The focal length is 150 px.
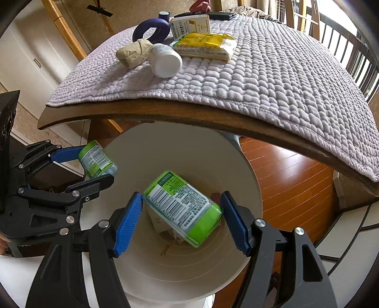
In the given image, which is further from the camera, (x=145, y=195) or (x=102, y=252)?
(x=145, y=195)

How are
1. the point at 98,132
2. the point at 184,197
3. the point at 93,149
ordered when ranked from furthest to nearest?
1. the point at 98,132
2. the point at 93,149
3. the point at 184,197

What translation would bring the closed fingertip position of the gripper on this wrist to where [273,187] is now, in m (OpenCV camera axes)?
(0.654, 0.166, 0.779)

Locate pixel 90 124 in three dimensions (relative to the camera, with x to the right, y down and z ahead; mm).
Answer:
(-1066, -404, 1405)

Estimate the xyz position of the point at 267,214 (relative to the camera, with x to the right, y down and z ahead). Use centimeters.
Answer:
(59.5, 38.8, 85.3)

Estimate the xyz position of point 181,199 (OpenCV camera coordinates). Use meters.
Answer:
(-0.001, 0.030, 0.109)

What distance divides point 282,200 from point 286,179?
0.159m

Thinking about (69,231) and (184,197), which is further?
(184,197)

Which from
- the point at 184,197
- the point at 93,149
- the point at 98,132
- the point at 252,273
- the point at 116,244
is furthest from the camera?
the point at 98,132

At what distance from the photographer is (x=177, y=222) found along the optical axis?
0.101 m

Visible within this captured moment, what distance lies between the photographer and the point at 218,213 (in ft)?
0.331

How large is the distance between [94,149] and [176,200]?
132 millimetres

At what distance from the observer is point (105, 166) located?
156 millimetres

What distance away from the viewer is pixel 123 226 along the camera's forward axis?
0.242 ft

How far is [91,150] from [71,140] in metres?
1.310

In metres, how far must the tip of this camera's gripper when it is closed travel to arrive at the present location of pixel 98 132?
1.577

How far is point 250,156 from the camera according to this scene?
103.8cm

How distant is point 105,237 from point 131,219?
0.026 meters

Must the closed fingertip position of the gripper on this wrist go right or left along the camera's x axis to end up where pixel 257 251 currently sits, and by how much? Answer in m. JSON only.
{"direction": "right", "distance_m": 0.033}

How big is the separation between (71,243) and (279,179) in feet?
3.825

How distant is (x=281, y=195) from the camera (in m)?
0.871

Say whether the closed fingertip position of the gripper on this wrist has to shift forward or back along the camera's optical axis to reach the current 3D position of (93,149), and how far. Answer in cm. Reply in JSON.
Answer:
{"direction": "forward", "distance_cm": 3.7}

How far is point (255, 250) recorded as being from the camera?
0.181 feet

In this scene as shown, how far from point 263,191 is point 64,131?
5.701 ft

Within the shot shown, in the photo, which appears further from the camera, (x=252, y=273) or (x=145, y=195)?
(x=145, y=195)

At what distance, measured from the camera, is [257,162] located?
39.63 inches

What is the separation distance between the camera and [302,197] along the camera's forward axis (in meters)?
0.822
